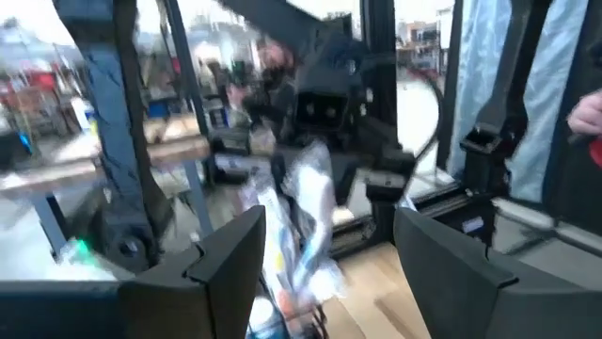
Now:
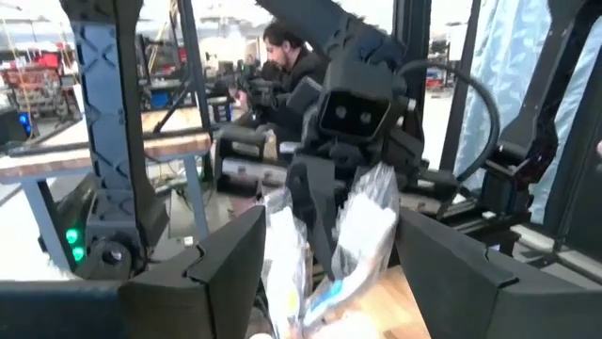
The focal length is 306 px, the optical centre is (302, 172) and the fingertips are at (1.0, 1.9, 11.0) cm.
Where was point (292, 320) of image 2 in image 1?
[282, 281]
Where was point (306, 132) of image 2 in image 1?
[284, 127]
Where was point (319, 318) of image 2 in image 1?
[305, 277]
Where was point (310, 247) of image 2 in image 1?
[293, 223]
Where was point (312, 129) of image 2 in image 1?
[289, 124]
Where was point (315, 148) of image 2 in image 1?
[292, 140]
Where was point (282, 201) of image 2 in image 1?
[267, 185]
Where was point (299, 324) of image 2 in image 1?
[289, 285]
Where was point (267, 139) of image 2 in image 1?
[254, 136]
